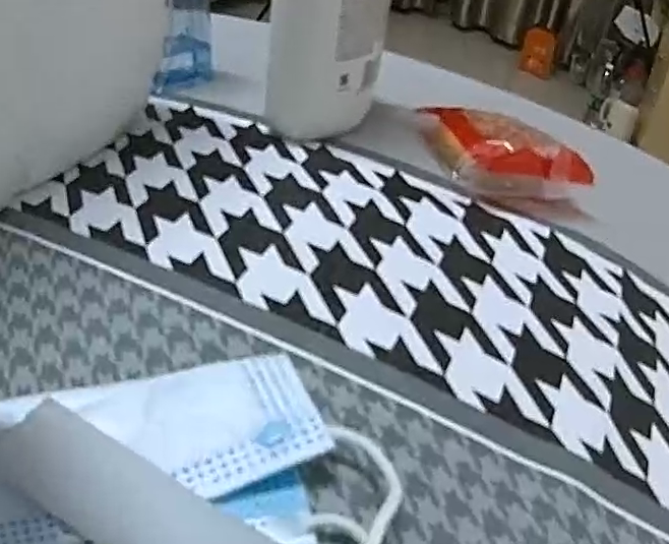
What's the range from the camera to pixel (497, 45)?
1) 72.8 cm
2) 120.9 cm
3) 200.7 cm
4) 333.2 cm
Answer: 4)
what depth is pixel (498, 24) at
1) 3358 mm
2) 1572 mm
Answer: 1)
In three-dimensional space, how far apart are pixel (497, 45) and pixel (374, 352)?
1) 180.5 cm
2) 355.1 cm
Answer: 2)
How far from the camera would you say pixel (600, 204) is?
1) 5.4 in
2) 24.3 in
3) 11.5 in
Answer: 3)
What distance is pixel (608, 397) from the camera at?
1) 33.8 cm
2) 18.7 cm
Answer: 2)
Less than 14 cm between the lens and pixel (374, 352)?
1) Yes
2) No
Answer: 2)
